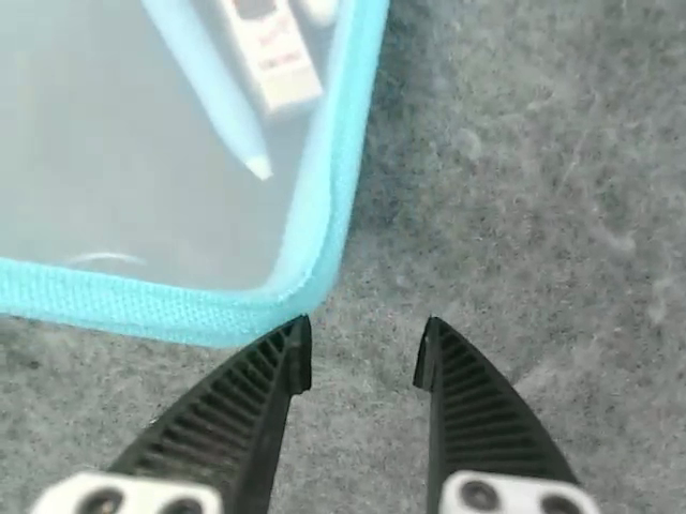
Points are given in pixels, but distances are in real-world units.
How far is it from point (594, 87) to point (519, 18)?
3.5 cm

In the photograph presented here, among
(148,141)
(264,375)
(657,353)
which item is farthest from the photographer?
(657,353)

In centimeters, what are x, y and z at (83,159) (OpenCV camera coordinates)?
(-9.0, -3.3, 16.1)

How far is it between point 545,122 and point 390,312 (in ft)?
0.281

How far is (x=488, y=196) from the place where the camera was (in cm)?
17.1

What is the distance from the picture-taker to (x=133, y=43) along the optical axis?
0.155 metres

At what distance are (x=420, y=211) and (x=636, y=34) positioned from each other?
9.4 centimetres

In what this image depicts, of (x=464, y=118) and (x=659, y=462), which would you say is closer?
(x=464, y=118)

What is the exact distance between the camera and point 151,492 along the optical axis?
7.3 centimetres

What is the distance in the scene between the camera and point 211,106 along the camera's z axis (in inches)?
6.30

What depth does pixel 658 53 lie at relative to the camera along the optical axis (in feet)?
0.543

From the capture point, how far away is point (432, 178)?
16.9cm

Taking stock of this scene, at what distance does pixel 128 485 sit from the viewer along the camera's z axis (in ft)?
0.243

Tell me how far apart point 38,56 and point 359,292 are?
0.131m

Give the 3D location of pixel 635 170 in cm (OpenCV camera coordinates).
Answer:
(10.0, -3.1, 17.3)

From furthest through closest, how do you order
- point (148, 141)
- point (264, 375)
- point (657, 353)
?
point (657, 353) → point (148, 141) → point (264, 375)

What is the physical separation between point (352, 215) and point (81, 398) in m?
0.119

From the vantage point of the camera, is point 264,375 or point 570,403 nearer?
point 264,375

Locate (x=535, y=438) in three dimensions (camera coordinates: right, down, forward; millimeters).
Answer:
(33, 33, 89)

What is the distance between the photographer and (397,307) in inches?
6.98

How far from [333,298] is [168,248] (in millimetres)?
60

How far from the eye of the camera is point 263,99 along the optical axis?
0.160m
